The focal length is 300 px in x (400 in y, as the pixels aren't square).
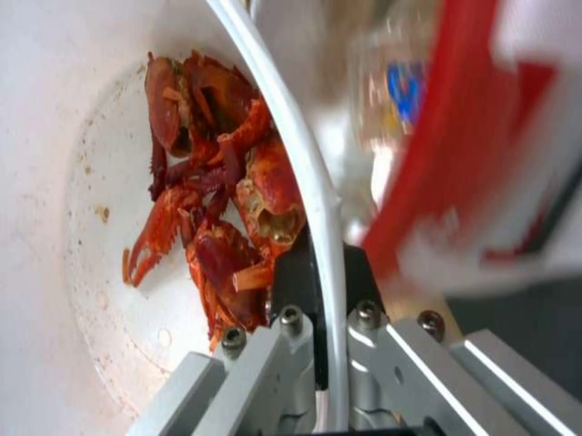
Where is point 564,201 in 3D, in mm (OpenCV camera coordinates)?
(315, -15, 341)

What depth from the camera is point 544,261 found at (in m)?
0.356

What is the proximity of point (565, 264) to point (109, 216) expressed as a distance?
1.517 feet

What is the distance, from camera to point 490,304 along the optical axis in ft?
1.353

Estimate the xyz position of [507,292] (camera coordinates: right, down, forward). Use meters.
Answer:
(0.286, 0.074, 0.390)

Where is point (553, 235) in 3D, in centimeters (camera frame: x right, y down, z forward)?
(30.9, 1.5, 34.8)

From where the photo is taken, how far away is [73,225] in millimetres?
190

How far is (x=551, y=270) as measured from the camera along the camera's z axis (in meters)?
0.351

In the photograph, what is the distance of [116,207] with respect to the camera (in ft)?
0.625

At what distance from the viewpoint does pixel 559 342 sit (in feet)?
1.129

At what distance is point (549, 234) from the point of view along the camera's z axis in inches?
13.85

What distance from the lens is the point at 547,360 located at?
0.355m

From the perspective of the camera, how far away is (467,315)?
437mm
